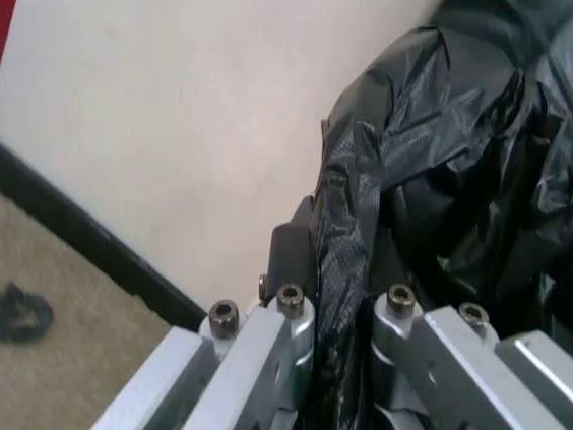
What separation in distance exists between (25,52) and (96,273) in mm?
238

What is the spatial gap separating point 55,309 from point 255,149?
11.94 inches

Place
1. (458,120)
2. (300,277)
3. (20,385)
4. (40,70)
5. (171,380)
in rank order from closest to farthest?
(171,380), (300,277), (458,120), (20,385), (40,70)

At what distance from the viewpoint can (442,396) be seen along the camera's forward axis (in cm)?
7.4

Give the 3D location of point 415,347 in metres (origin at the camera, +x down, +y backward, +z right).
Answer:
(0.025, -0.082, 0.033)

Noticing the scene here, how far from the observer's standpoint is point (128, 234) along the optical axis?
49.4cm

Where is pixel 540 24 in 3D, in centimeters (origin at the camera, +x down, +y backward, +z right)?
(-13.6, -30.3, 24.3)

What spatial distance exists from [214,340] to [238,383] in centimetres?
2.3

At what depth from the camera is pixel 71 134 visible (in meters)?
0.455

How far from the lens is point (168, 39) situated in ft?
1.323

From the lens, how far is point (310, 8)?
1.234 ft

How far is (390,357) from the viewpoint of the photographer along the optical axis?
0.294 ft

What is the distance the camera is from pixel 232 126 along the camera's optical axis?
430mm

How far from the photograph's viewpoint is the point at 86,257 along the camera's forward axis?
0.498 m

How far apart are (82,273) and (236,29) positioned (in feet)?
1.121

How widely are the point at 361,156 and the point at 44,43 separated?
471 millimetres

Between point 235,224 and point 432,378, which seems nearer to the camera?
point 432,378

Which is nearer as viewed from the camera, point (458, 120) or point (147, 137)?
point (458, 120)

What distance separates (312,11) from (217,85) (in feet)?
0.439

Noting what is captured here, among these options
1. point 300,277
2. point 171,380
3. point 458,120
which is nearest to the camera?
point 171,380

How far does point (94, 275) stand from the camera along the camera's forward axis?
1.616ft

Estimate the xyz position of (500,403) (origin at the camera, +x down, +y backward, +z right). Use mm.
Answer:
(26, -58, 39)

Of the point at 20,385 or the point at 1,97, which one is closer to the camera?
the point at 20,385
